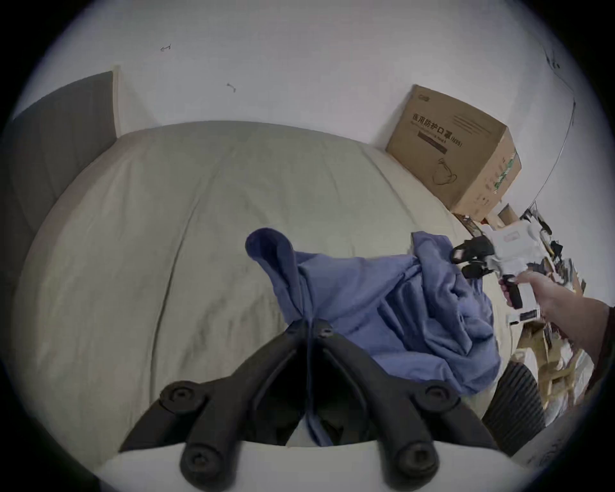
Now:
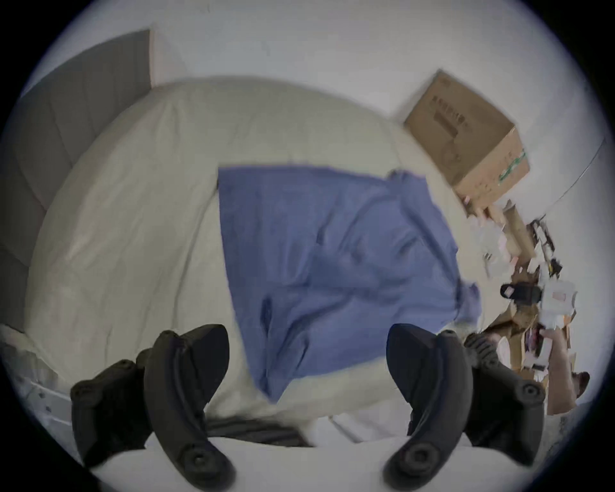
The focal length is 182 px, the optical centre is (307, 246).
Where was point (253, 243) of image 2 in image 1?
hidden
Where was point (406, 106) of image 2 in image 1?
[386, 129]
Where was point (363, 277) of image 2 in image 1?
hidden
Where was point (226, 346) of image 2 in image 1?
on the gripper
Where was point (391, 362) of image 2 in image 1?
on the gripper
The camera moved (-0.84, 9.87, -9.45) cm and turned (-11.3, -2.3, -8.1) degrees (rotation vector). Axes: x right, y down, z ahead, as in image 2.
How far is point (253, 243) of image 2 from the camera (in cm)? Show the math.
Same point in image 1: hidden, so can't triangulate
Estimated depth ≈ 25.3 cm
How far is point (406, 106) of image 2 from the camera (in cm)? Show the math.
Same point in image 1: (386, 129)
Lens distortion: too large to triangulate
Estimated depth ≈ 81.7 cm
